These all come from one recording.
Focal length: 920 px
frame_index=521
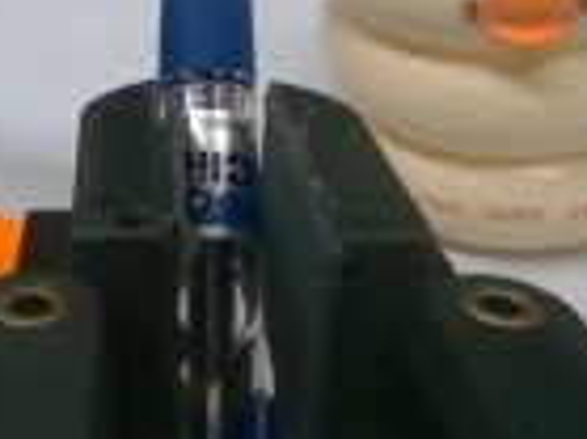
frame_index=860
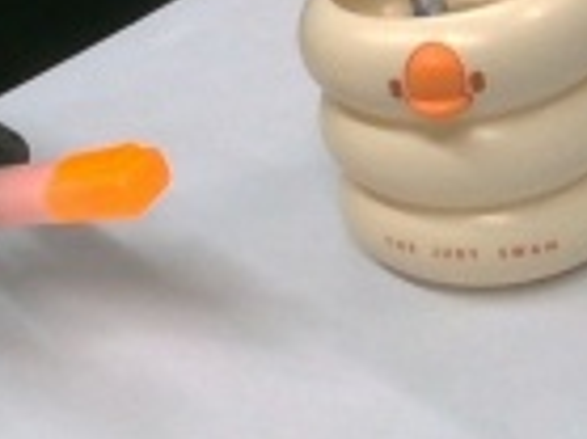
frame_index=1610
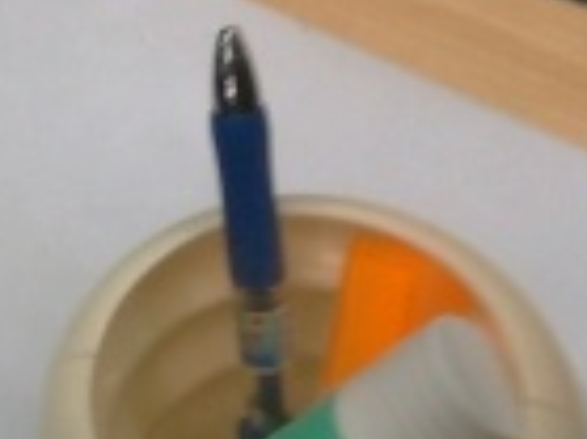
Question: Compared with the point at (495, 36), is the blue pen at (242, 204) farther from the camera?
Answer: no

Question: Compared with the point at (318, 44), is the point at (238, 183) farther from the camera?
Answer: no

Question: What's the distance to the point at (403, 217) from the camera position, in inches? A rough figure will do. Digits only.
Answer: 8

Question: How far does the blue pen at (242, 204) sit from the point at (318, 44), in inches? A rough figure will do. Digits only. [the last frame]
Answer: 8

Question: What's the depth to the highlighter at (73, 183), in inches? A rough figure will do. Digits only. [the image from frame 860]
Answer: 12

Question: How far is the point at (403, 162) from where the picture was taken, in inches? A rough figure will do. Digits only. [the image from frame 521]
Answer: 10

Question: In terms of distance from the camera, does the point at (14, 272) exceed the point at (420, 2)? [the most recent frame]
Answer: no

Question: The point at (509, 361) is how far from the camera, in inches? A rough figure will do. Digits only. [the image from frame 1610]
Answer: 7

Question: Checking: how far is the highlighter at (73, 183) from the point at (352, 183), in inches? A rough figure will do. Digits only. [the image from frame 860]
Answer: 4

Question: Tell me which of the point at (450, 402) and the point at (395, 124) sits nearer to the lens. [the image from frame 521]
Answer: point at (450, 402)

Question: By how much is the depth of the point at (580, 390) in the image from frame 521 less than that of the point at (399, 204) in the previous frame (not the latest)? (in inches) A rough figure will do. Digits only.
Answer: 10

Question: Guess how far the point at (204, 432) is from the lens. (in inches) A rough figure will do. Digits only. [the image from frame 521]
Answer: 3

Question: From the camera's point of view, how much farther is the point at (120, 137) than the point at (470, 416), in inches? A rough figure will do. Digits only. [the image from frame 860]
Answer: 8

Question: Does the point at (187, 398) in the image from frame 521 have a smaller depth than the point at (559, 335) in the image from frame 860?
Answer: yes

